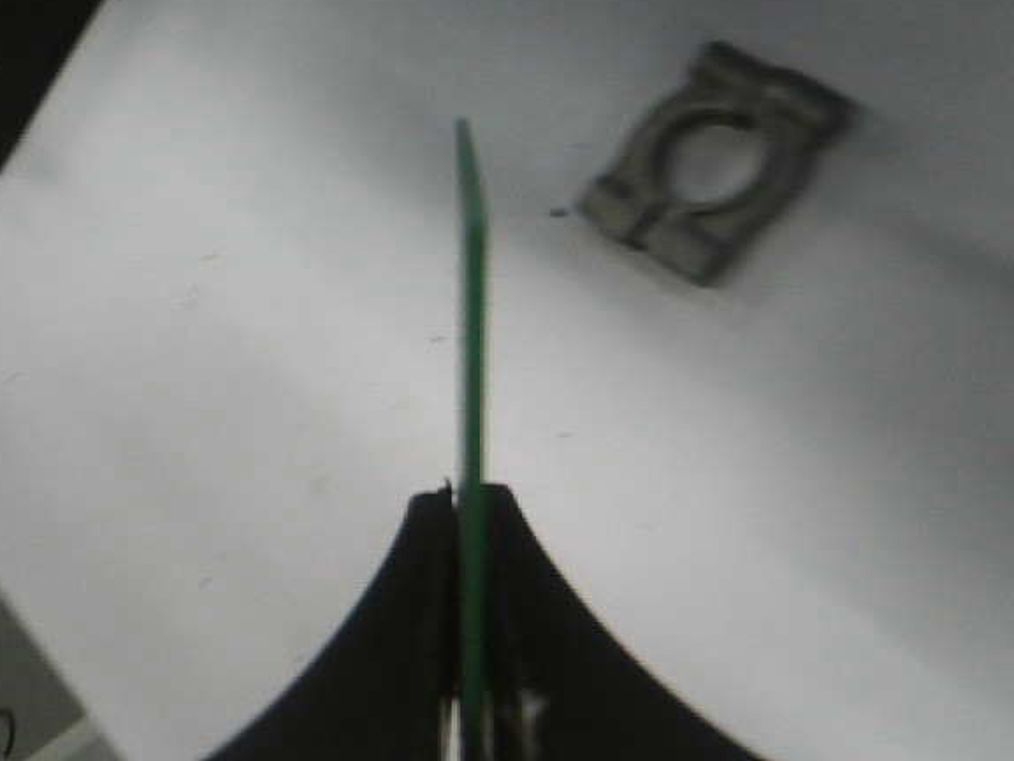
What's the distance from my viewpoint to the grey clamp block at pixel (735, 92) (centimetres)? Digits only. 21
Any idea how wide the grey clamp block at pixel (735, 92) is (centimetres)? Digits only. 5
